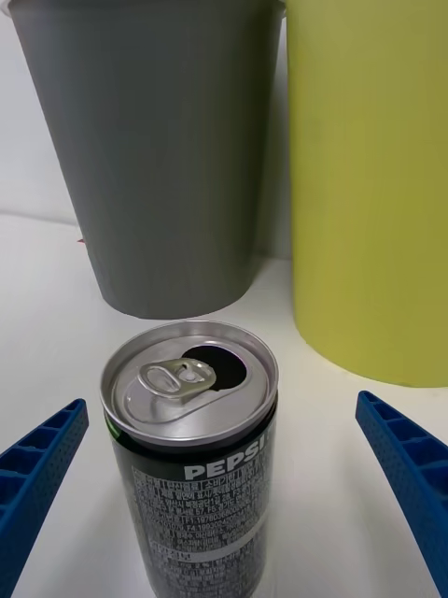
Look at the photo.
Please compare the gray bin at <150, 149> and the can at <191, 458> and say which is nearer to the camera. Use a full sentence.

Weighing the gray bin at <150, 149> against the can at <191, 458> for camera distance, the nearer is the can.

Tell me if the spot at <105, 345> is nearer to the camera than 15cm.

No

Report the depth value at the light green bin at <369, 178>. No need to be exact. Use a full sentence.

From the viewpoint of this photo, the light green bin at <369, 178> is 19cm away.

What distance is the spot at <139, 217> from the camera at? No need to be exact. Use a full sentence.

The spot at <139, 217> sits 28cm from the camera.

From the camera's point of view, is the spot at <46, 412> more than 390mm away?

No

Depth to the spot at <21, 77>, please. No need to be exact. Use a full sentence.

The depth of the spot at <21, 77> is 49cm.

